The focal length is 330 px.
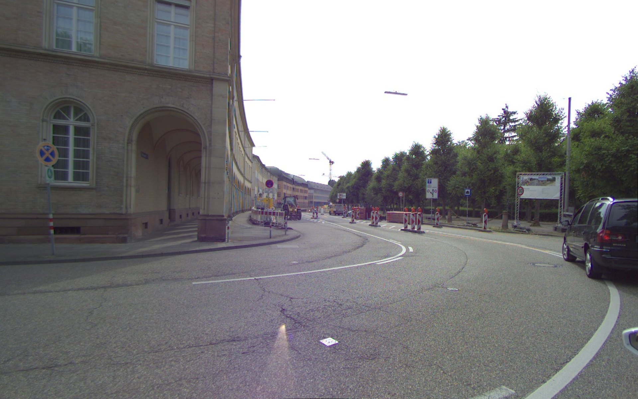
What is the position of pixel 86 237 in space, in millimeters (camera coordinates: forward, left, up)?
(10897, 7812, -1143)

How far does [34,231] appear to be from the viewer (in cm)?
1046

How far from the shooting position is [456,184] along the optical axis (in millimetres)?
35164

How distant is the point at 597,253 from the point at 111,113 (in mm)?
14119

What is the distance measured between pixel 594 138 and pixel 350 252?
19.4m

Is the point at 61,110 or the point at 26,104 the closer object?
the point at 26,104

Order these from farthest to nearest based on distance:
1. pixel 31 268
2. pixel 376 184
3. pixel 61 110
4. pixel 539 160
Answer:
pixel 376 184, pixel 539 160, pixel 61 110, pixel 31 268

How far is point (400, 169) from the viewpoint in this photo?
156 ft

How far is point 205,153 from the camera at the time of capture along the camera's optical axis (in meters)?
12.2

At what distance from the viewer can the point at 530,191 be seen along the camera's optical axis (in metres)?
23.0

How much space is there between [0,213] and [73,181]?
2.07m

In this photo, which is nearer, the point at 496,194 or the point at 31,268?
the point at 31,268

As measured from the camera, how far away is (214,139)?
1224 centimetres

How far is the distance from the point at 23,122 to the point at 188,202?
16.6 metres

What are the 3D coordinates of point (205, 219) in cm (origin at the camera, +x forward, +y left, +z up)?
(1211, 428, -64)

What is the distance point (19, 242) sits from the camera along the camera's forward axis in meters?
9.95

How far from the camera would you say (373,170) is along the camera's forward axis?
61.9 m

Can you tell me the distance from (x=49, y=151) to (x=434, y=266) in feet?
34.4

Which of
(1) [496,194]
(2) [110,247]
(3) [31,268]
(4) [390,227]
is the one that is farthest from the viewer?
(1) [496,194]

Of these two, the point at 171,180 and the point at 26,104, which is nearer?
the point at 26,104

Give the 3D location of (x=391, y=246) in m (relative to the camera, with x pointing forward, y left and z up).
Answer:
(12.38, -2.66, -1.61)

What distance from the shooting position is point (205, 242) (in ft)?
36.4

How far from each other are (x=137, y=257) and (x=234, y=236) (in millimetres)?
4825
